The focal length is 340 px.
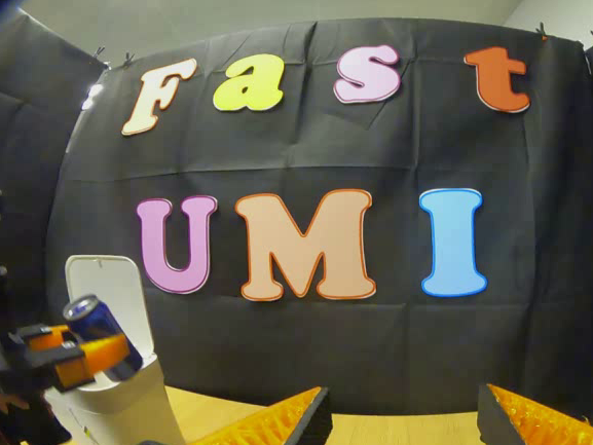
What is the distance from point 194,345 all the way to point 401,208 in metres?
0.709

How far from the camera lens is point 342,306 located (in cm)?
77.5

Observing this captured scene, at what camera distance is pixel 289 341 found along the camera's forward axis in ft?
2.642

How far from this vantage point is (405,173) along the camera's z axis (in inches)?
30.63

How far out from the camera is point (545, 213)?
0.641 meters

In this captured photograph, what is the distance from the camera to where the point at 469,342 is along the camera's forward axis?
65.0 cm

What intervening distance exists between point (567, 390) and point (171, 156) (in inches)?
53.60

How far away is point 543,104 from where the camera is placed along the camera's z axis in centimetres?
71.1

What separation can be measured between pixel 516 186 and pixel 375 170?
0.350 m

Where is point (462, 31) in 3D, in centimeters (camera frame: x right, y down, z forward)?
(45.9, -73.5, 84.7)

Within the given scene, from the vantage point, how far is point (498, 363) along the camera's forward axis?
61.4cm

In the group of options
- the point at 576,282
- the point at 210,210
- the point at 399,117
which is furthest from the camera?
the point at 210,210

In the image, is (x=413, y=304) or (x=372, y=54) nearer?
(x=413, y=304)

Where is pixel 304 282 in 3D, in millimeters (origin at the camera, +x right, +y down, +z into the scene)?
(18, 161, 812)

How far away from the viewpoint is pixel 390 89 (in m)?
0.848

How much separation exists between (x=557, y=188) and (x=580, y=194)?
7.5 centimetres

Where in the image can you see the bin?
[118, 407]

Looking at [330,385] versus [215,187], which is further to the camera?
[215,187]
